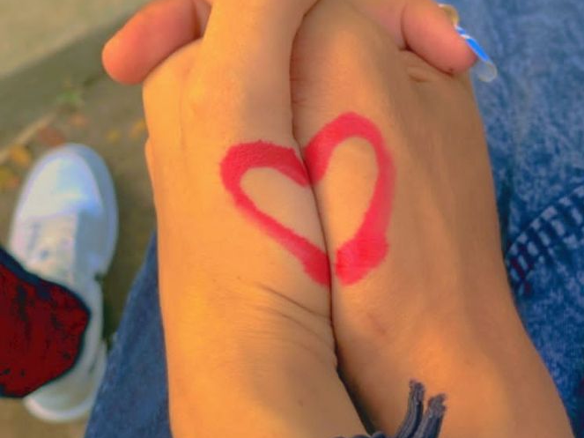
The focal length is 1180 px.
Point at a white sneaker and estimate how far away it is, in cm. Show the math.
Location: (70, 258)
Endpoints: (67, 143), (71, 419)
Span in the image = sqrt((71 - 67)^2 + (419 - 143)^2) = 276 px
True span ≈ 19.9 cm
Depth = focal length * true span / span in the image = 1180 * 19.9 / 276 = 85.1 cm
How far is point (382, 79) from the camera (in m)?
0.481
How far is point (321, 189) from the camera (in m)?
0.478
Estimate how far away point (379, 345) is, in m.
0.455
